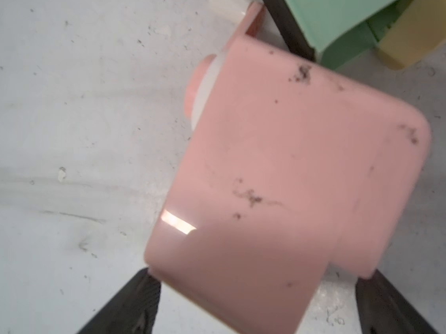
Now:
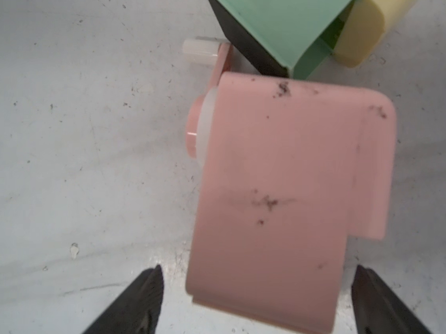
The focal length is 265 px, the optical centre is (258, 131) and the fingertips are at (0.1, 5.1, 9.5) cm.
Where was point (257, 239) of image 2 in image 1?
[230, 233]
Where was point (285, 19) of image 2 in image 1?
out of view
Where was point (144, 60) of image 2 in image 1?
out of view
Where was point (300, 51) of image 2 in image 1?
[336, 33]
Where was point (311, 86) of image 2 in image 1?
[337, 79]
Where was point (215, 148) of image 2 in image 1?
[207, 119]
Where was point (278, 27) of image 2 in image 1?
out of view
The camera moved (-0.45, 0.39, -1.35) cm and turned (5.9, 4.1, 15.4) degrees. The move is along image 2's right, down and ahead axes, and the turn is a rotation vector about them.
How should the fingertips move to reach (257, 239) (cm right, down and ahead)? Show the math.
In image 1: (230, 233)
Lens distortion: small
Without the rotation = (230, 233) rotated by (-5.9, -4.1, -15.4) degrees = (243, 273)
Shift in y = 273 - 239 = 34 px
Pixels from centre = 273 - 131 = 142 px
Depth = (focal length × move down - pixels from centre × move ahead) / shift = (265 × 0.39 - 142 × (-1.35)) / 34 = (103.35 - (-191.7)) / 34 = 295.05 / 34 = 8.7 cm
Right of the camera ≈ 0.0 cm
Down from the camera ≈ 3.3 cm
Offset = (right, down, depth) - fingertips = (0.0, 3.3, 8.7) - (0.1, 5.1, 9.5) = (-0.1, -1.8, -0.8) cm
Is that point where the fingertips would close? no
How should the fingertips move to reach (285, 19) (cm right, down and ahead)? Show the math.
In image 1: out of view, so can't triangulate
Depth ≈ 8.9 cm
Right of the camera ≈ 0.9 cm
Down from the camera ≈ -3.5 cm
Offset = (right, down, depth) - fingertips = (0.9, -3.5, 8.9) - (0.1, 5.1, 9.5) = (0.8, -8.6, -0.6) cm
Is that point where the fingertips would close? no
